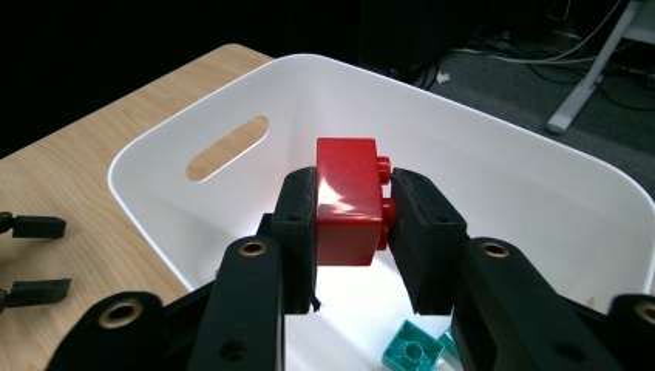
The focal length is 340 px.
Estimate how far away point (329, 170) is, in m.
0.110
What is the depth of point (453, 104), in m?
0.213
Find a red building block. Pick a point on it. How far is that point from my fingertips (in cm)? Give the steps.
Where the fingertips would meet: at (353, 205), depth ≈ 11.2 cm
Red building block: at (356, 212), depth ≈ 9.4 cm
Ahead = object depth - fingertip depth = 9.4 - 11.2 = -1.8 cm
Right of the fingertips ≈ -0.1 cm
Down from the fingertips ≈ 0.1 cm
Straight-line distance = √(ahead² + right² + down²) = √((-1.8)² + (-0.1)² + 0.1²) = 1.8 cm
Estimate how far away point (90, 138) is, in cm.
46.8
